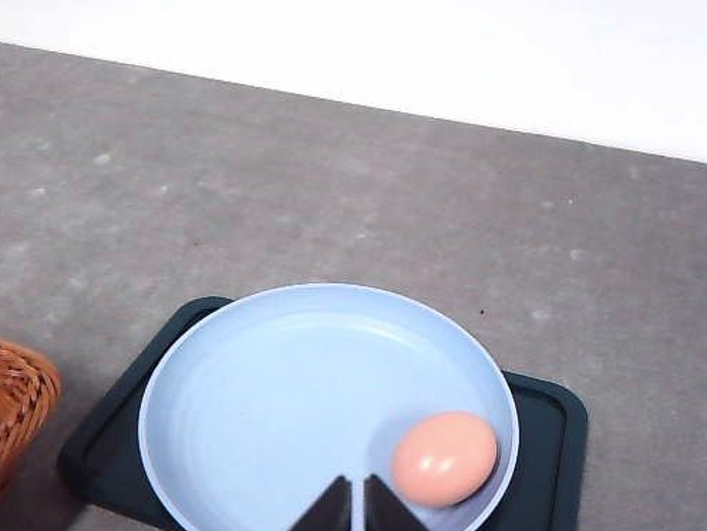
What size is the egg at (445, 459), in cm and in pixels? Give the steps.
Actual span ≈ 5.1 cm
Edge pixels: (393, 459), (497, 459)
Apparent span = 497 - 393 = 104 px
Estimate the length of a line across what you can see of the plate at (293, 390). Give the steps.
Actual span ≈ 19.6 cm
Edge pixels: (138, 439), (512, 404)
Apparent span = √((512 - 138)² + (439 - 404)²) = 376 px
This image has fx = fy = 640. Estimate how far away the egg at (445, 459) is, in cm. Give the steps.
Distance = focal length · actual span / apparent span = 640 · 5.1 / 104 = 31.4 cm
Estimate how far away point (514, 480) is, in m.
0.347
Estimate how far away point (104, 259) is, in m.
0.482
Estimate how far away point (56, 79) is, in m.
0.713
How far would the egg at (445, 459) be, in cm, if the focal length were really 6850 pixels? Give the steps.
Distance = focal length · actual span / apparent span = 6850 · 5.1 / 104 = 335.9 cm
